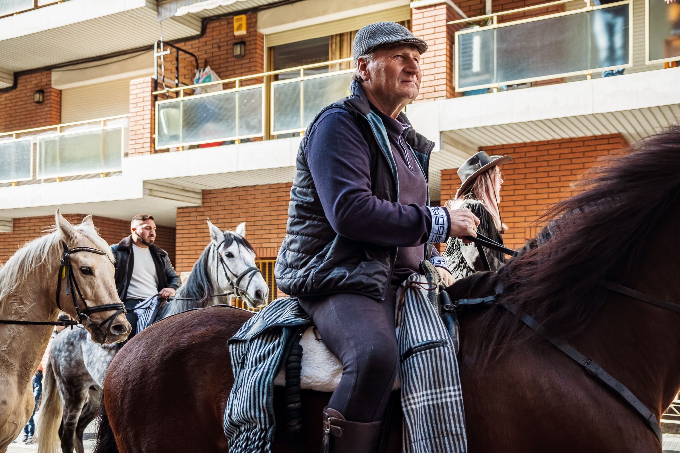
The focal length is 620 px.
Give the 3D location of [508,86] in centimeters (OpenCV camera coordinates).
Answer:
(269, -225, 997)

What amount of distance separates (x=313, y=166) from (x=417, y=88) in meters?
0.63

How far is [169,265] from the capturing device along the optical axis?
25.6 ft

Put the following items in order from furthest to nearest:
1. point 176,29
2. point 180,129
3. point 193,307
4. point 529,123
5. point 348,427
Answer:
point 176,29 > point 180,129 > point 529,123 > point 193,307 > point 348,427

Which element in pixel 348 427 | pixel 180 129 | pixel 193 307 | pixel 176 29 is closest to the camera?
pixel 348 427

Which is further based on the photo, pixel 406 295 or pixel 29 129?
pixel 29 129

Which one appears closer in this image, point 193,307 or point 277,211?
point 193,307

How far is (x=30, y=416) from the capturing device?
4.68 metres

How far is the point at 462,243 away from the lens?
4.71 m

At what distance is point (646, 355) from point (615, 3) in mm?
8077

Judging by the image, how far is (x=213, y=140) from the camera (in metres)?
12.1

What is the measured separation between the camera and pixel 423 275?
261cm

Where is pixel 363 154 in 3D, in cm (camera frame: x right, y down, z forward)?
(9, -28, 244)

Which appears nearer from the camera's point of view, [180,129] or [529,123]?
[529,123]

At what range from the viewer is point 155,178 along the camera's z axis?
12578 mm

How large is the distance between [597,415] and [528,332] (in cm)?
37

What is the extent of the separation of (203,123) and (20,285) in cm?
803

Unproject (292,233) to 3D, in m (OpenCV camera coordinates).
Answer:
(-0.20, 0.03, 2.60)

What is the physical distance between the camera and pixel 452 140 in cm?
1006

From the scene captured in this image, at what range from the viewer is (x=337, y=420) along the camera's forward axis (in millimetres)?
2297

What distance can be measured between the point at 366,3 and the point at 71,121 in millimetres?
9225

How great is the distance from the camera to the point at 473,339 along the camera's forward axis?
2.42 metres

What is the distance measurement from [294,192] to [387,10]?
1145 cm
